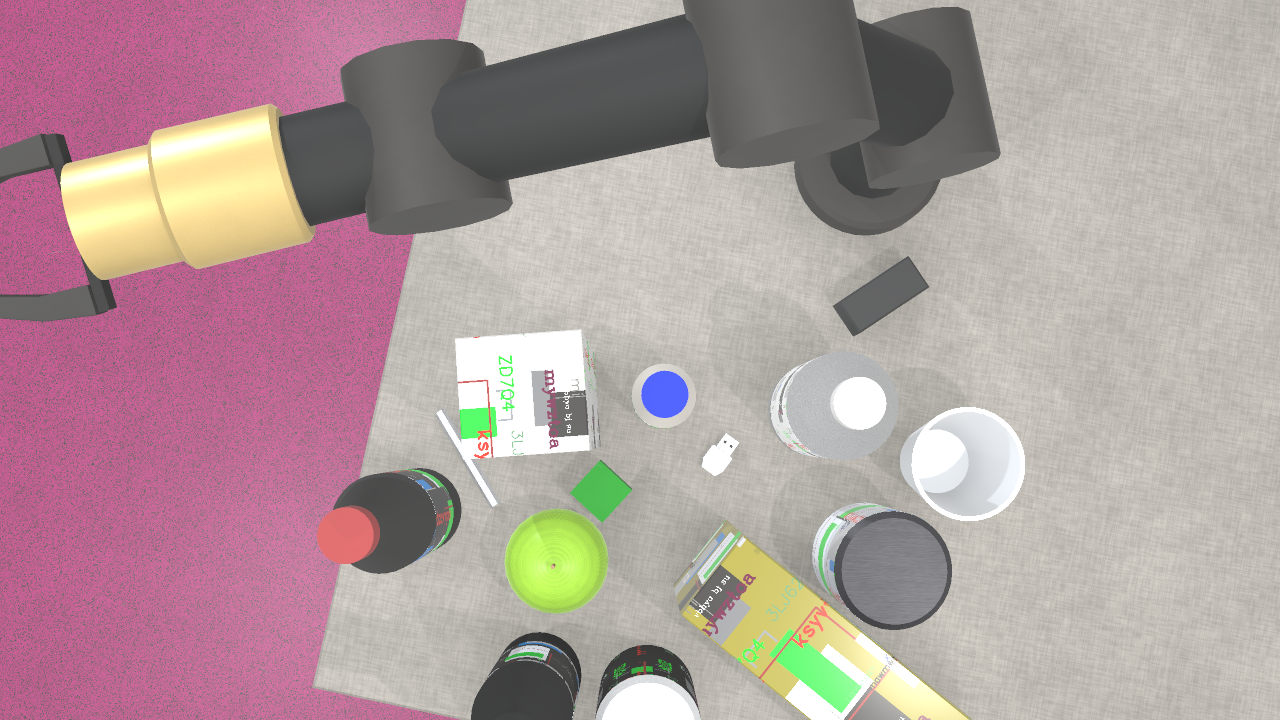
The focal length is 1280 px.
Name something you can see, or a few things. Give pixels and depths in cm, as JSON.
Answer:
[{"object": "block", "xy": [881, 296], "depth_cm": 89.2}, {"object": "bottle", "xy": [834, 407], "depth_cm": 73.0}]

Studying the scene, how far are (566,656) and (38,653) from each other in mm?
980

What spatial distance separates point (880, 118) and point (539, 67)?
17.3 cm

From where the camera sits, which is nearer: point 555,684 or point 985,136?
point 985,136

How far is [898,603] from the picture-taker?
2.620ft

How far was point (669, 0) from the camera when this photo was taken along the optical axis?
93.3 cm

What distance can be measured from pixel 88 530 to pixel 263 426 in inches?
9.66

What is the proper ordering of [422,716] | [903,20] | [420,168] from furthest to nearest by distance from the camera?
[422,716] → [903,20] → [420,168]

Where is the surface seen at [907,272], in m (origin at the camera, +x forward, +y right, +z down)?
(0.893, 0.186, -0.061)

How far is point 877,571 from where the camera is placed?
2.624ft

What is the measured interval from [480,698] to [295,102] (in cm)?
103.7

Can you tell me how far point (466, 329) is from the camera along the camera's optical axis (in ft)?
3.014

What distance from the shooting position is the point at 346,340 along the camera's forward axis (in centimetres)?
157.4

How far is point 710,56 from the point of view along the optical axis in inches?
22.56

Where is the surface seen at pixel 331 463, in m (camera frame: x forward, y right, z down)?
(1.566, -0.376, 0.126)

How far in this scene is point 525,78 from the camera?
0.622 meters

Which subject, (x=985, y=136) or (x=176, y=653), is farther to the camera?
(x=176, y=653)

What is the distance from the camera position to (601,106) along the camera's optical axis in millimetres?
604
